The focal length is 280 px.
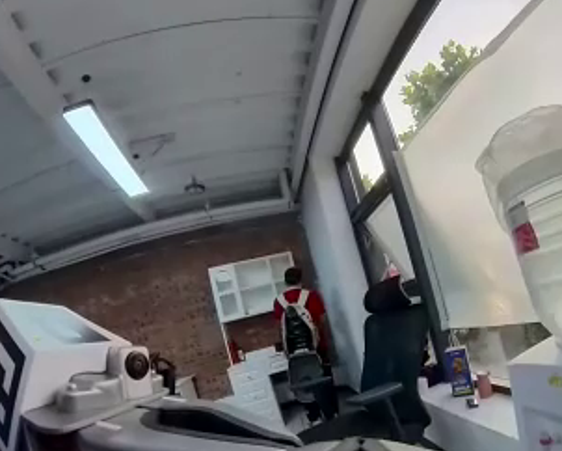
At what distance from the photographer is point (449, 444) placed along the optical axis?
3.318 feet

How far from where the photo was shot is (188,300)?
337.6 centimetres

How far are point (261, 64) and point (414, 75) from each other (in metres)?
1.041

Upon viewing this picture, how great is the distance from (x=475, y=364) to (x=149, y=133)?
304.3 cm

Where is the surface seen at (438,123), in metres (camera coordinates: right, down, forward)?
(0.820, -0.606, 1.420)

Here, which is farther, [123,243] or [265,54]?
[123,243]

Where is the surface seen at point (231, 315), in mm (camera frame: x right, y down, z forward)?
(-587, 989, 3153)

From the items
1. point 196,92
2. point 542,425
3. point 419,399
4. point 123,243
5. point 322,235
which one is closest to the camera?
point 542,425

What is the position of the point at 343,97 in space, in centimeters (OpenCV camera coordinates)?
(42.5, -97.8, 212.0)

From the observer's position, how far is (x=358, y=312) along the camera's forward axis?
96.54 inches

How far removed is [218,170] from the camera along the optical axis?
3.248 m

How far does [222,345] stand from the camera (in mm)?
3231

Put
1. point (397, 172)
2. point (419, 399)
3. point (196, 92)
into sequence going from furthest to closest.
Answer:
1. point (196, 92)
2. point (397, 172)
3. point (419, 399)

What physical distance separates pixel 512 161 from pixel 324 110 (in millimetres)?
1998

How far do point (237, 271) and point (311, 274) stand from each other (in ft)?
2.975

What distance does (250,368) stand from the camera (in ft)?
8.630

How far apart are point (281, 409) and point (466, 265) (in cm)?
250.8

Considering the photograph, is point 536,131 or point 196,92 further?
point 196,92

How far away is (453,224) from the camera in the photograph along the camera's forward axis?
1.385 metres

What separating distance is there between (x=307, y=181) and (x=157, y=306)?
227.9 cm

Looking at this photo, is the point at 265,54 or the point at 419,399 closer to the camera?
the point at 419,399

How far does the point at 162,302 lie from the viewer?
336.0cm

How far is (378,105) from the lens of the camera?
2.022m
